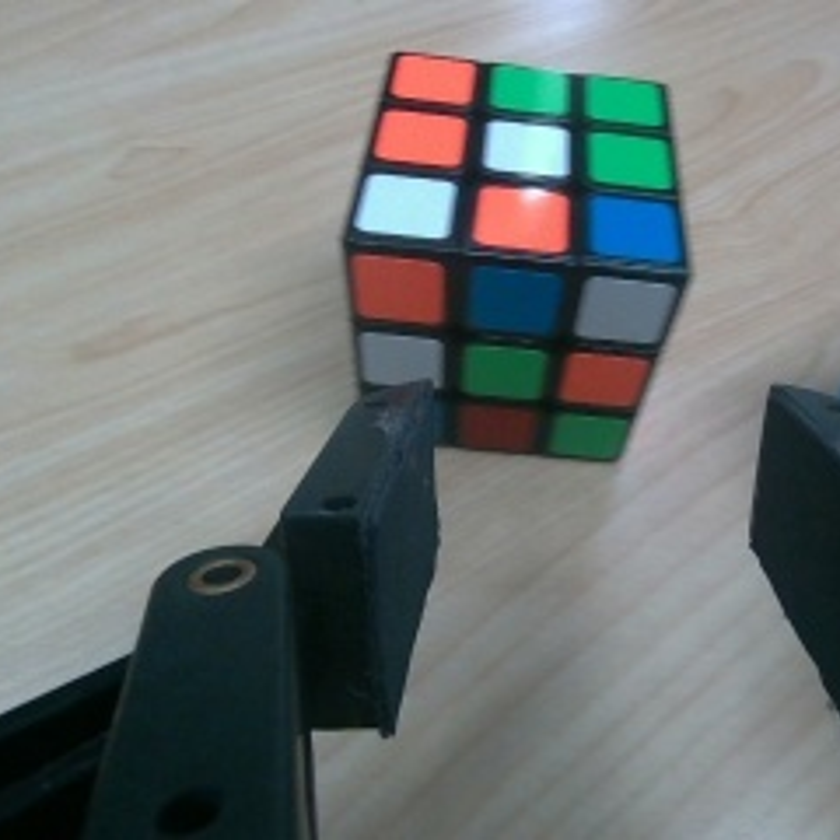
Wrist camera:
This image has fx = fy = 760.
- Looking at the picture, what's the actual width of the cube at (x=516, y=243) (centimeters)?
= 5.5
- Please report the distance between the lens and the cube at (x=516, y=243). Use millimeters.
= 120
